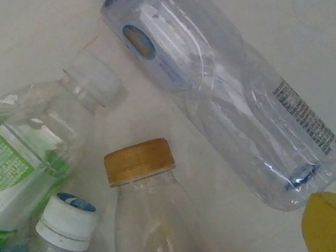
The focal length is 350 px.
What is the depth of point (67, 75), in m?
0.200
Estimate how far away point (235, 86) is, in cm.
18.2
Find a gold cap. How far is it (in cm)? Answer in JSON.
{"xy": [140, 162], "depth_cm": 19.1}
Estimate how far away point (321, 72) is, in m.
0.230
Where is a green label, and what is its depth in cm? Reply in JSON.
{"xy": [12, 164], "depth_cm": 17.8}
